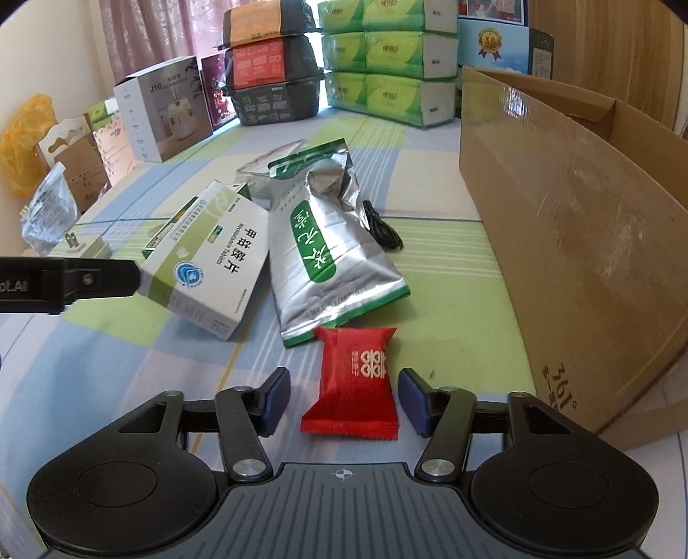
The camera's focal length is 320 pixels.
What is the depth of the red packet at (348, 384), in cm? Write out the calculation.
Actual span ≈ 5.5 cm
Endpoints: (348, 327), (348, 436)
Span in the image = 436 - 327 = 109 px
Distance from the camera = focal length · actual span / span in the image = 320 · 5.5 / 109 = 16.1 cm
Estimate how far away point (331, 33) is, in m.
0.462
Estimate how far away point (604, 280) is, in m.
0.090
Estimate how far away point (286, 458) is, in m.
0.143
